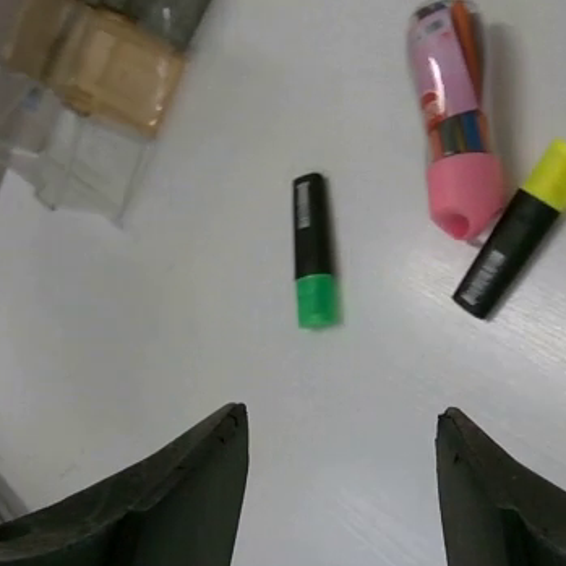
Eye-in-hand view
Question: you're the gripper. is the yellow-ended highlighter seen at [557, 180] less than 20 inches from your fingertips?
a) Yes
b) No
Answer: a)

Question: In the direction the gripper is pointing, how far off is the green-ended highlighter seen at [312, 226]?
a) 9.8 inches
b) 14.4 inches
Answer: a)

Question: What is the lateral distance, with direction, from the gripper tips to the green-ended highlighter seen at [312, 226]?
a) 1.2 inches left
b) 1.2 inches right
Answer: a)

